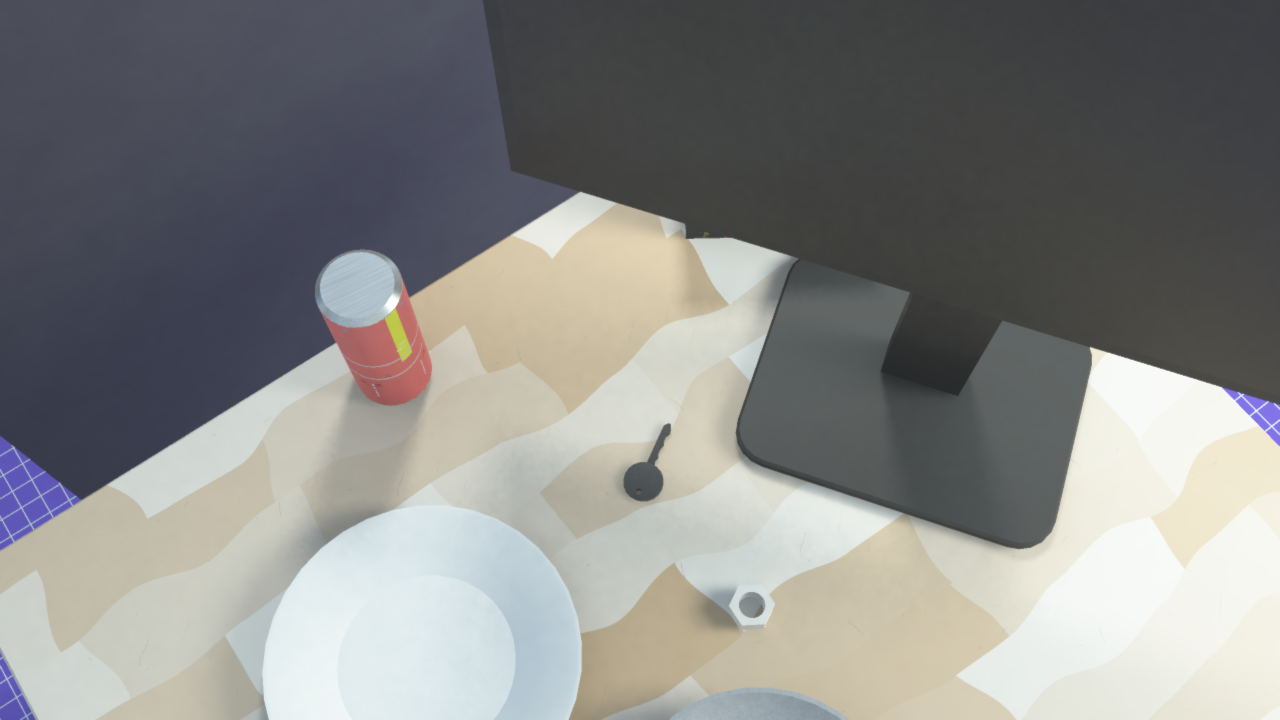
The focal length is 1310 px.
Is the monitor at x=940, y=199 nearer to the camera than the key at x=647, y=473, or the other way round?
The monitor is closer.
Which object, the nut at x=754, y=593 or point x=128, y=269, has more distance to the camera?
That would be point x=128, y=269.
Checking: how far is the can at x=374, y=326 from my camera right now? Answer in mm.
Estimated at 789 millimetres.
